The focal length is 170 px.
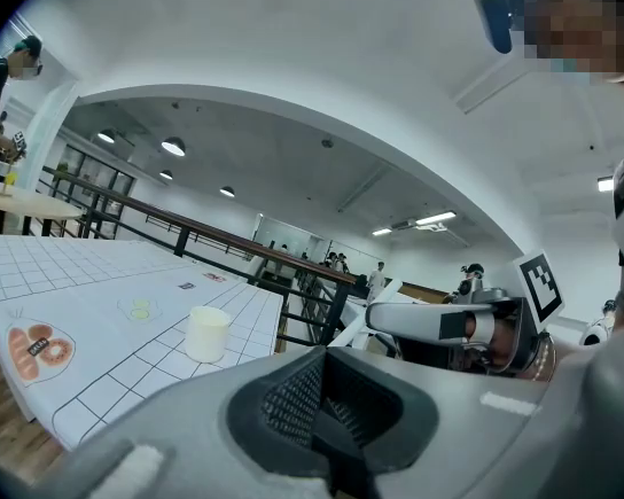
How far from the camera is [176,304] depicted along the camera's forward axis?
433mm

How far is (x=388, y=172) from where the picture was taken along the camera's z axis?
3.501 metres

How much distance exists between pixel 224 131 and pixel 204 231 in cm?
426.9

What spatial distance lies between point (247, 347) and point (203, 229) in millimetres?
1021

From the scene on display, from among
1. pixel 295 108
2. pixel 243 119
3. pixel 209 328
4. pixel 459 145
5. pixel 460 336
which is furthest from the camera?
pixel 243 119

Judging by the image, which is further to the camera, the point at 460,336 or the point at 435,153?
the point at 435,153

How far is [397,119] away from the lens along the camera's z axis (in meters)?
1.303

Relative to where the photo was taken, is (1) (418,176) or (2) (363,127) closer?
(2) (363,127)

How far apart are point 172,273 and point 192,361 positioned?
552mm

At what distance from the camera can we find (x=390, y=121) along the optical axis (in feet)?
4.235

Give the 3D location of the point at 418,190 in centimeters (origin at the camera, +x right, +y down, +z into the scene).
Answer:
(246.0, -141.9, 358.5)

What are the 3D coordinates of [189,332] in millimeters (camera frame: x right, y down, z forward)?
(-232, 150, 267)

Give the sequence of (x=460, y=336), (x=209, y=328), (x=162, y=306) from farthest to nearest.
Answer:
(x=162, y=306)
(x=209, y=328)
(x=460, y=336)

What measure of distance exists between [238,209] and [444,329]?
6270mm

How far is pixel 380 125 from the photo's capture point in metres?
1.267

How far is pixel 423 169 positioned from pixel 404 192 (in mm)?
2941

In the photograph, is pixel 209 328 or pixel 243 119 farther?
pixel 243 119

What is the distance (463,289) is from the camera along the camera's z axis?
16.2 centimetres

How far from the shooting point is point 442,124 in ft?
4.529

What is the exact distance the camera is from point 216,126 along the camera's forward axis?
11.979ft

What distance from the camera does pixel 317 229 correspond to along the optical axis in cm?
567.7

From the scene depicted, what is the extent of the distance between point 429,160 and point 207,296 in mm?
1904

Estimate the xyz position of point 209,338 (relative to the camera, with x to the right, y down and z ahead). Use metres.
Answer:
(-0.193, 0.162, 0.272)
